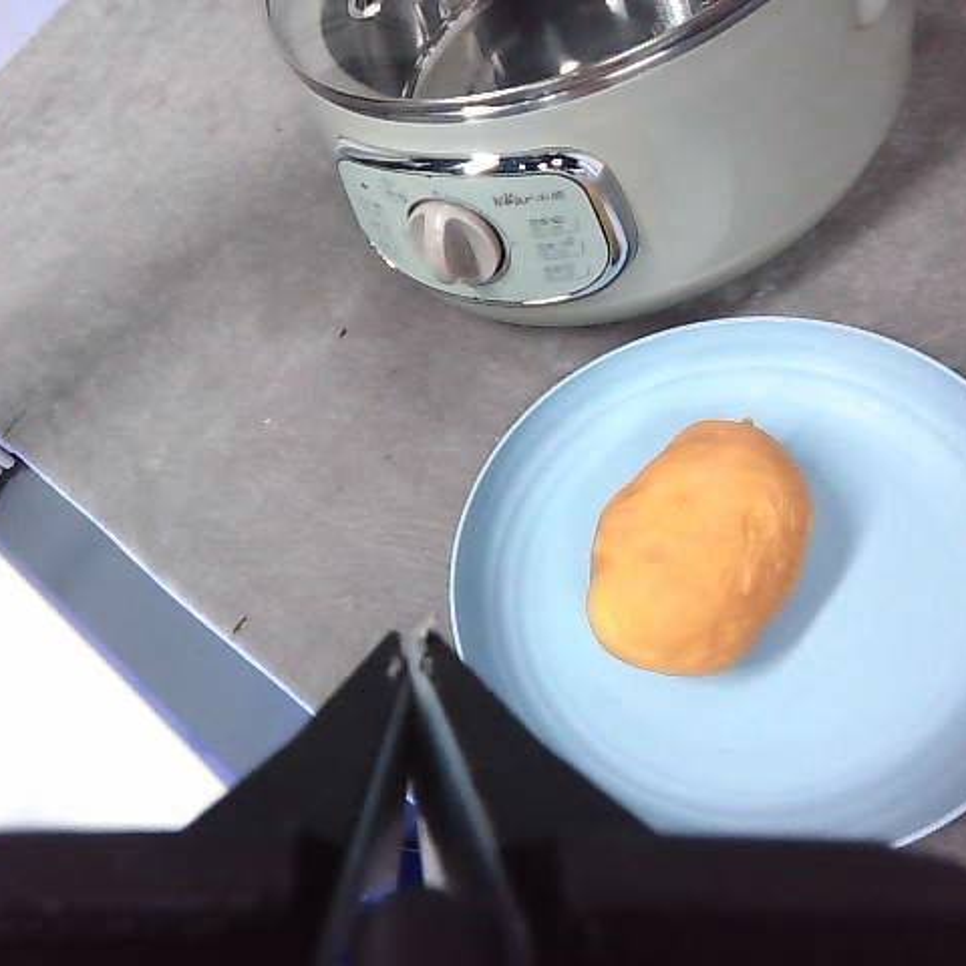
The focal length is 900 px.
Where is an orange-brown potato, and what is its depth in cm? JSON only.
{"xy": [699, 544], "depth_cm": 28.2}
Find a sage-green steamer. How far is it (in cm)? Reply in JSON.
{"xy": [739, 182], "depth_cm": 32.2}
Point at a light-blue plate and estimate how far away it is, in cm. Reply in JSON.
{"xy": [940, 665], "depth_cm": 29.2}
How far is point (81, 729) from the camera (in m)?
0.413
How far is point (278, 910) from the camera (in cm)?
5.3
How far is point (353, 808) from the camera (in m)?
0.083
